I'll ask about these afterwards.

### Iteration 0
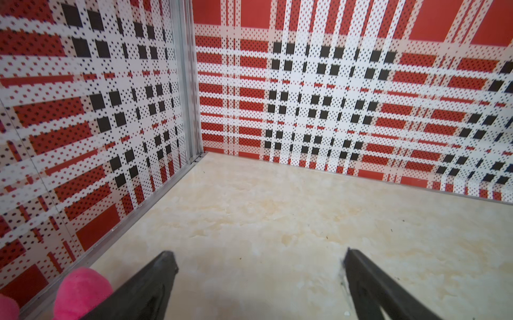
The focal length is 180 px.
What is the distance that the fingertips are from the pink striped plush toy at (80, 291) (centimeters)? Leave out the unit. 16.2

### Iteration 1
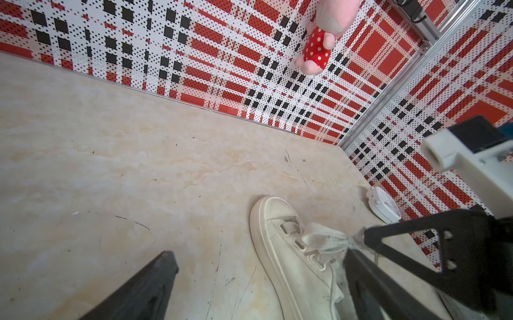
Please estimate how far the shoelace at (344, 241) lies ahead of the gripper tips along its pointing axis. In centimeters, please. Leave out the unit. 9.2
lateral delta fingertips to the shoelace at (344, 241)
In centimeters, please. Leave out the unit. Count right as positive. +10.5

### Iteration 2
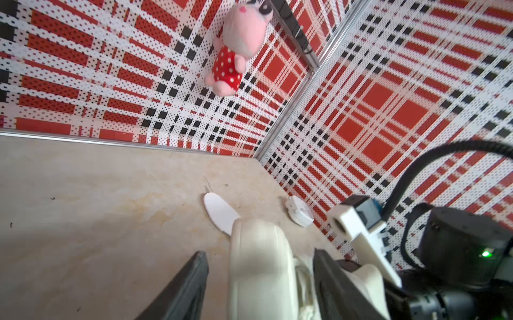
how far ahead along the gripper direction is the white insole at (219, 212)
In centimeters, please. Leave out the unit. 26.0
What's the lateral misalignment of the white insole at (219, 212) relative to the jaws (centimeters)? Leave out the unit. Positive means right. -9.2

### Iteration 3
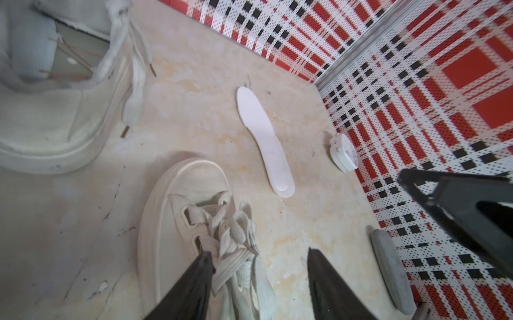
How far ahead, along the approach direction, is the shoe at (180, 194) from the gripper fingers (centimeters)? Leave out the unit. 8.9

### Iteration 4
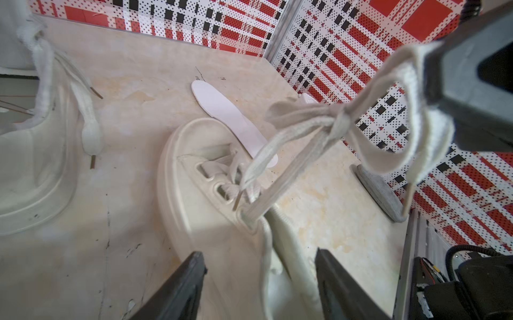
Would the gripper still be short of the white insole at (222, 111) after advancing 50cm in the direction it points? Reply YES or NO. NO
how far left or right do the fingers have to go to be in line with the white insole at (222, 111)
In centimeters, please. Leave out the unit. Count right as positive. -7.7

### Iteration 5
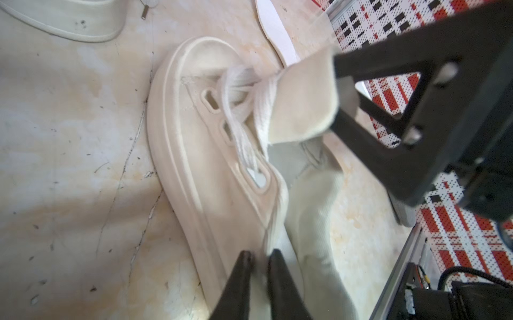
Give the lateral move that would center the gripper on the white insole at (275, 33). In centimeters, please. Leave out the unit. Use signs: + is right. +3.1
